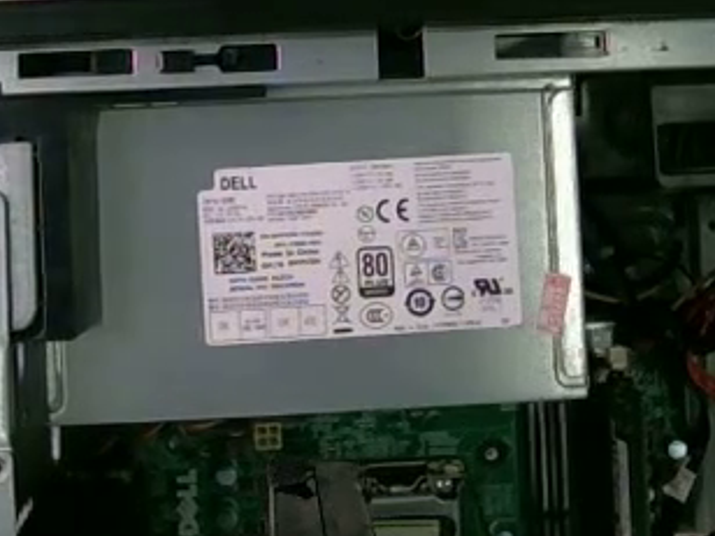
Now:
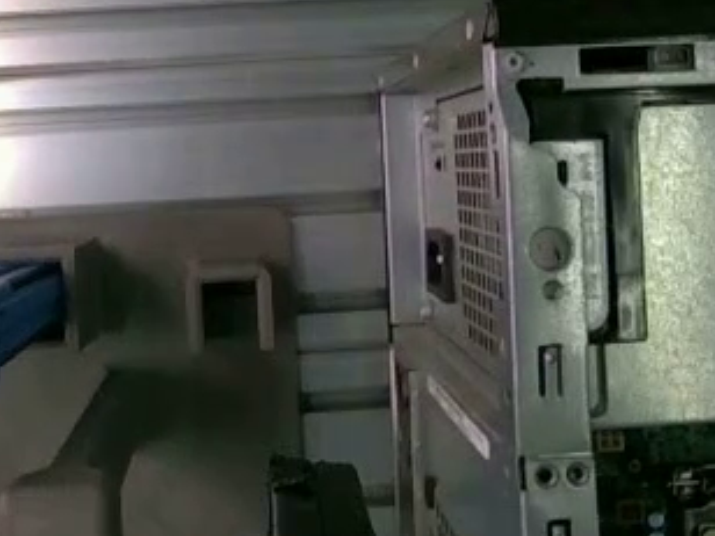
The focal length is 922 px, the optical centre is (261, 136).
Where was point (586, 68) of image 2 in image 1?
[25, 73]
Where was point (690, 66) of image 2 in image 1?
[130, 70]
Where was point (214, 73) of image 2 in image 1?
out of view
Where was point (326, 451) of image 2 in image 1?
hidden
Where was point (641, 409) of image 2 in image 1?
[104, 406]
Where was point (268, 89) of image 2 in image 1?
out of view
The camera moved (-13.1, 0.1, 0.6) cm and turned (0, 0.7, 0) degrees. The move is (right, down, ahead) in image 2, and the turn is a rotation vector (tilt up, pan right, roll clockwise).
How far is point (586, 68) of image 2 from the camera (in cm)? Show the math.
Match in image 1: (25, 73)
Lens distortion: small
With the camera's turn undone = (25, 73) rotated by (0, -0.7, 0) degrees = (13, 73)
Disparity in x = 13 - 586 = -573 px
Pixels from centre = 13 - 261 = -248 px
Depth = (focal length · move right - pixels from centre · move ahead) / disparity = (922 · (-13.1) - (-248) · 0.6) / (-573) = (-12078.2 - (-148.8)) / (-573) = -11929.4 / (-573) = 20.8 cm
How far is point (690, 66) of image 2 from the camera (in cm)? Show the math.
Match in image 1: (130, 70)
Lens distortion: small
With the camera's turn undone = (130, 70) rotated by (0, -0.7, 0) degrees = (118, 70)
Disparity in x = 118 - 690 = -572 px
Pixels from centre = 118 - 261 = -143 px
Depth = (focal length · move right - pixels from centre · move ahead) / disparity = (922 · (-13.1) - (-143) · 0.6) / (-572) = (-12078.2 - (-85.8)) / (-572) = -11992.4 / (-572) = 21.0 cm
